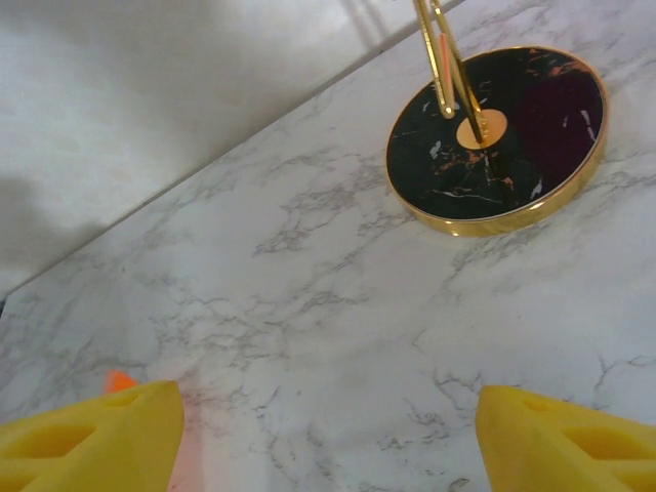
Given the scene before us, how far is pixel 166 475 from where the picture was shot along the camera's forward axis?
88 millimetres

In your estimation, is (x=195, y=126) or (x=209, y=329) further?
(x=195, y=126)

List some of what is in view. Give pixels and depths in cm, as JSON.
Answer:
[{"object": "gold stand", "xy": [498, 138], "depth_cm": 28.1}]

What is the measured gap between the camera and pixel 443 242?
0.297m

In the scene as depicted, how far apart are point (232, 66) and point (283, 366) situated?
310 millimetres

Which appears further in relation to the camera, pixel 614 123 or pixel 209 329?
pixel 209 329

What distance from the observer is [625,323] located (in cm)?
21.8

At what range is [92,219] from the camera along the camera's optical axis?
577 mm

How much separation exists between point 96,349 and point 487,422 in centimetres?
50.9

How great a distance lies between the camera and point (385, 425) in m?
0.264

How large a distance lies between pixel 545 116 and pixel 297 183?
227mm

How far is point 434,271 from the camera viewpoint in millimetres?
291

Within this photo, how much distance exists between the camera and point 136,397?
82 millimetres

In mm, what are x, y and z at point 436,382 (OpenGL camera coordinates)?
(70, -86, -258)

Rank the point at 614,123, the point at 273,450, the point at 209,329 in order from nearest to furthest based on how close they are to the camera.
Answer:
the point at 614,123
the point at 273,450
the point at 209,329

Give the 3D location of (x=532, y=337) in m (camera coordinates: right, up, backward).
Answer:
(0.122, -0.053, -0.239)

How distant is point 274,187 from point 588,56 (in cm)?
29.3

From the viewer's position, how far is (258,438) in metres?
0.311
